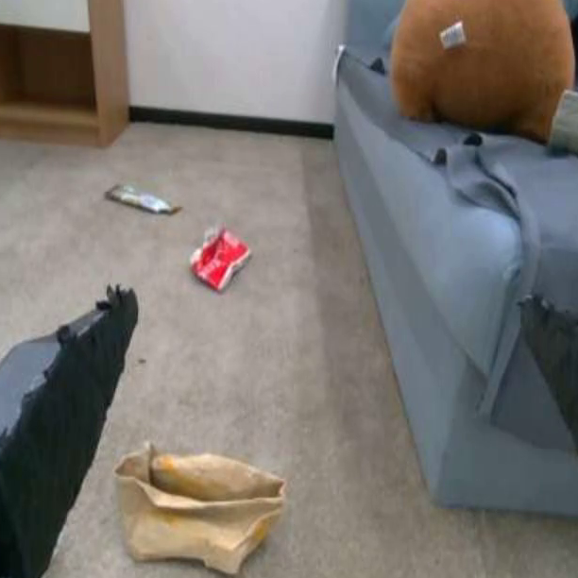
> Tell me the actual length of the brown paper located at [198, 509].
(1) 33.6 centimeters
(2) 9.5 centimeters
(3) 17.8 centimeters
(4) 63.5 centimeters
(3)
